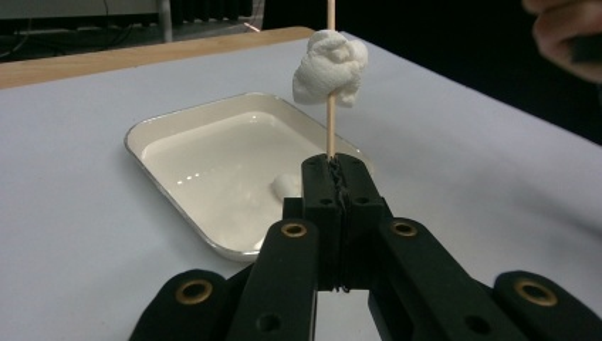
Between the white marshmallow at pixel (330, 67) and the white tray at pixel (215, 149), which is further from where the shot was taken?
A. the white marshmallow
B. the white tray
B
For this image, determine the depth of the point at (293, 245).
A. 17 mm
B. 43 mm
C. 68 mm
D. 27 mm
C
What distance is the point at (121, 29) from the camera at?
A. 1790 mm
B. 1146 mm
A
what depth is the point at (219, 63) at
A. 386 mm
B. 626 mm
A
depth check: the point at (293, 185) beyond the point at (175, 232)?
A. No
B. Yes
B
What's the as-the-crow-flies distance from the white marshmallow at pixel (330, 67) to the white tray at pixel (215, 149)?
A. 622 mm
B. 75 mm
C. 152 mm
D. 308 mm
C
How far into the scene is the point at (338, 108), counting from the camera?
A. 163 mm
B. 110 mm
C. 241 mm
D. 357 mm
D
